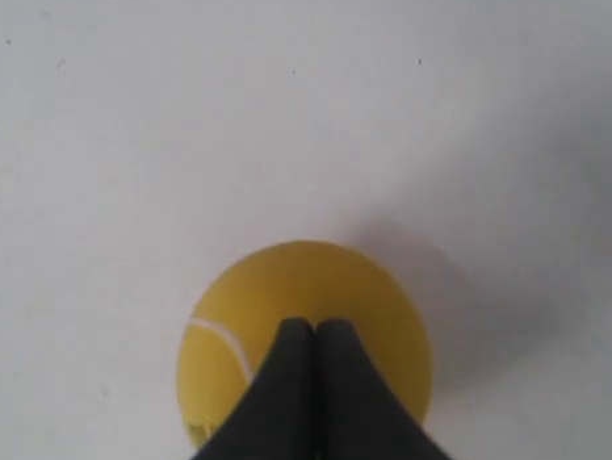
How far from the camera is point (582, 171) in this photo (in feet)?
0.57

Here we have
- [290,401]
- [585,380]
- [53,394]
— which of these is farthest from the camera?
[53,394]

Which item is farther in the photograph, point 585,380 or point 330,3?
point 330,3

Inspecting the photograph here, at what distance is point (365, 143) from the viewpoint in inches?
7.29

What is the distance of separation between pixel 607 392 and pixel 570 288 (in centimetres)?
2.6

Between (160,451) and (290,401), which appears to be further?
(160,451)

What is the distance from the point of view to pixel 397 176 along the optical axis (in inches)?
7.16

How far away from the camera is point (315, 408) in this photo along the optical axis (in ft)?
0.30

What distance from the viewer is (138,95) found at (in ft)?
0.66

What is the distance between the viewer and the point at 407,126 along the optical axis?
0.18 metres

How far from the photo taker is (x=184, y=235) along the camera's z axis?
0.622 ft

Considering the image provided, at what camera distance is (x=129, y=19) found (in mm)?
205

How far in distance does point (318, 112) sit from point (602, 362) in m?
0.10

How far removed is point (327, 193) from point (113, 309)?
70 mm

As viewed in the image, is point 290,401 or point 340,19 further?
point 340,19

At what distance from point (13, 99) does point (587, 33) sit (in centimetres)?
17.5

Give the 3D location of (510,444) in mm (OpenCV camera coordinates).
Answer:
(51, 53, 166)

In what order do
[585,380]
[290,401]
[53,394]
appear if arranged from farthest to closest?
[53,394]
[585,380]
[290,401]

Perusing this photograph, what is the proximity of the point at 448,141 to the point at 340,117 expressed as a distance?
3.2 centimetres

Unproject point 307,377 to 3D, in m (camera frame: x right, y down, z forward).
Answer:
(0.000, 0.021, 0.095)

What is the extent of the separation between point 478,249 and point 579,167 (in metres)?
0.04

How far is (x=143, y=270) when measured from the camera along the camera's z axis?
0.19 meters

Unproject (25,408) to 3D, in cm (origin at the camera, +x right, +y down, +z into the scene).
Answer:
(-8.0, 5.0, 18.9)
